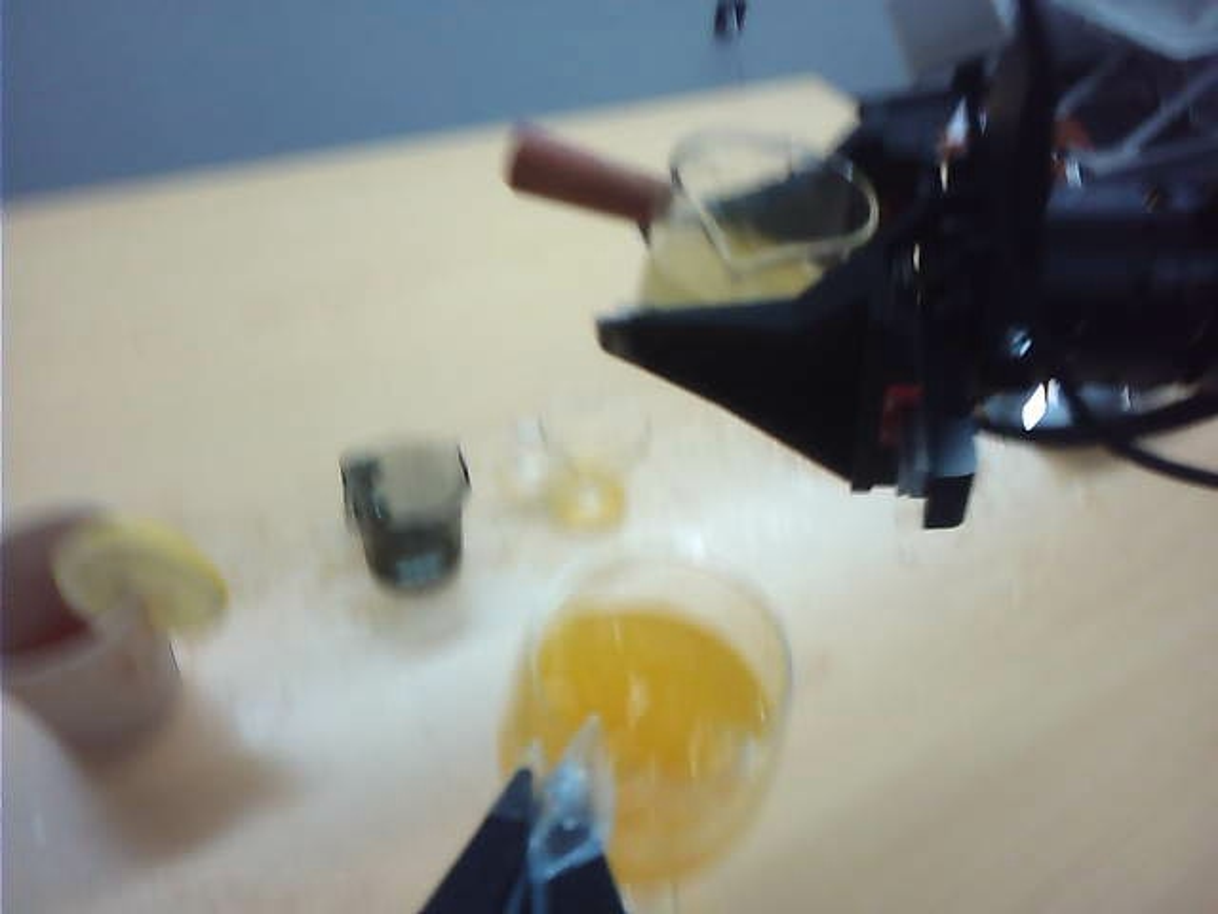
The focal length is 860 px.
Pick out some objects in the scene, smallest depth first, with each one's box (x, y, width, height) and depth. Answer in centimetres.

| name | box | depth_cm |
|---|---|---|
| glass of orange juice | [499, 558, 291, 341] | 22.7 |
| small clear glass | [639, 129, 240, 178] | 24.4 |
| lemon slice | [51, 518, 177, 114] | 31.3 |
| white cup | [2, 604, 179, 144] | 33.2 |
| small clear glass | [341, 440, 129, 150] | 43.2 |
| small clear glass | [540, 398, 111, 133] | 53.2 |

